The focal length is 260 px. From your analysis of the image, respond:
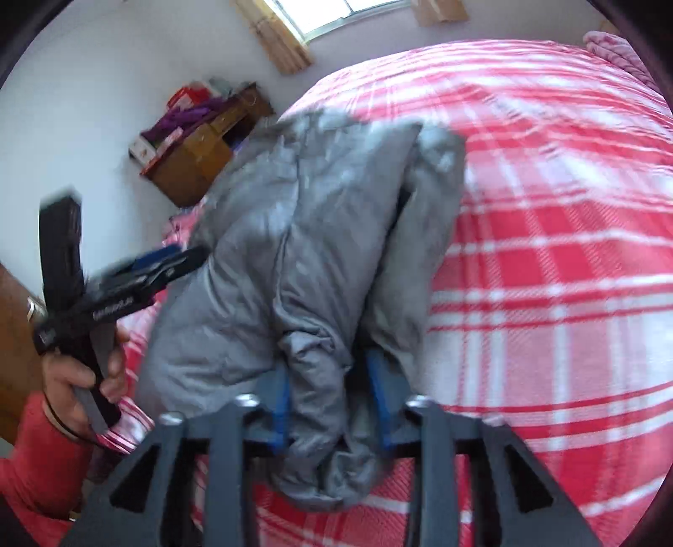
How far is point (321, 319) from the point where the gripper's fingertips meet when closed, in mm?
26

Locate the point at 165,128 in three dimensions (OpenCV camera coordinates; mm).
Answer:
(-1080, -1056, 1234)

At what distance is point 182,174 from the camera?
1.431 m

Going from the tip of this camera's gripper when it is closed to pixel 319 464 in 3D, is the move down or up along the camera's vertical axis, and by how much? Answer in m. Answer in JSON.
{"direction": "down", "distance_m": 0.044}

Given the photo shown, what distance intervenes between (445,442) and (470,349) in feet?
0.258

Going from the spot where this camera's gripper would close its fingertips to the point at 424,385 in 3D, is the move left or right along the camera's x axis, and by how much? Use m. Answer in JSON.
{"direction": "right", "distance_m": 0.050}

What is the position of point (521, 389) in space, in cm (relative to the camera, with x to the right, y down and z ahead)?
(9.9, 5.2, 9.7)

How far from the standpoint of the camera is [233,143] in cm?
179.6

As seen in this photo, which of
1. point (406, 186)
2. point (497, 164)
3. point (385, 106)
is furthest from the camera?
point (385, 106)

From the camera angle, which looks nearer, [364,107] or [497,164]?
[497,164]

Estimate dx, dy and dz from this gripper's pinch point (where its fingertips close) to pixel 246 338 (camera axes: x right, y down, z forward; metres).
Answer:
(-0.045, -0.008, 0.006)

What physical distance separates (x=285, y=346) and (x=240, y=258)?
0.206ft

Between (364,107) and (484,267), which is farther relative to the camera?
(364,107)

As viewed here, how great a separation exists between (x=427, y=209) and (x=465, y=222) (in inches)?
2.35

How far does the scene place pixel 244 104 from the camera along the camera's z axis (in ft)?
5.846

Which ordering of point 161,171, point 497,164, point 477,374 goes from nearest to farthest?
point 477,374 → point 497,164 → point 161,171

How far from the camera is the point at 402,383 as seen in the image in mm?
93

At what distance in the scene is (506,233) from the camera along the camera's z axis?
150 millimetres

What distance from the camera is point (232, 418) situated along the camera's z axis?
2.91 inches

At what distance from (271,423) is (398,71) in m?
0.924

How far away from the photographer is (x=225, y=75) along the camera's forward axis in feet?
5.350

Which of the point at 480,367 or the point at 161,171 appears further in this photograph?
the point at 161,171

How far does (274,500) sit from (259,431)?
0.306 ft

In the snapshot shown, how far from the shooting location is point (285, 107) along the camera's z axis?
6.281 feet

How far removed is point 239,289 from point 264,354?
3.9cm

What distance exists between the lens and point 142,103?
1.355m

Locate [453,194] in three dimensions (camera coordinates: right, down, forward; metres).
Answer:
(0.078, -0.058, 0.140)
